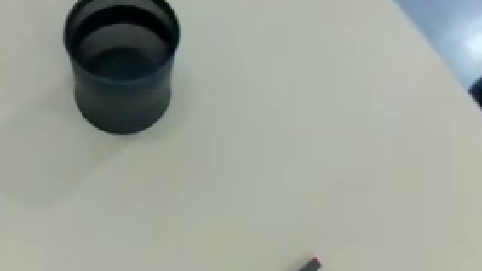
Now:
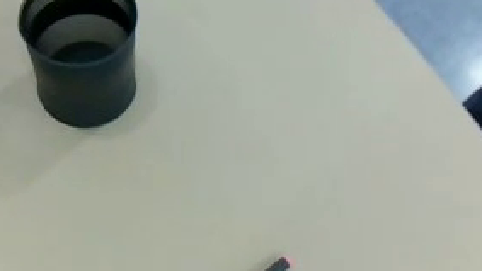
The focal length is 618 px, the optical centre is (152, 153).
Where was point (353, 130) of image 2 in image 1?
[377, 133]
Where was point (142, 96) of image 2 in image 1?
[176, 100]
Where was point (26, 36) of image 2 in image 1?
[69, 48]
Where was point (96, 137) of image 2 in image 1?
[134, 142]
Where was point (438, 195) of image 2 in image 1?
[456, 194]
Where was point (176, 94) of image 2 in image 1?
[209, 99]
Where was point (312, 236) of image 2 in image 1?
[341, 236]
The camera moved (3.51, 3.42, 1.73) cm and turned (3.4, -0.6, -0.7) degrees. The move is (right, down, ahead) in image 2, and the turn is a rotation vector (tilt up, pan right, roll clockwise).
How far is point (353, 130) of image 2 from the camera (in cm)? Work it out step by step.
In image 1: (377, 133)
Lens distortion: too large to triangulate
Depth by eye: about 49.9 cm
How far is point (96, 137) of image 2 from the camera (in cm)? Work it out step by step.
In image 1: (134, 142)
Lens distortion: small
Corrected for the turn = (134, 142) rotated by (-3.4, 0.6, 0.7) degrees = (140, 179)
Shift in x = 140 - 96 = 44 px
Pixels from centre = 140 - 152 = -12 px
Depth = (focal length * move right - pixels from centre * move ahead) / shift = (618 * 3.51 - (-12) * 1.73) / 44 = (2169.18 - (-20.76)) / 44 = 2189.94 / 44 = 49.8 cm
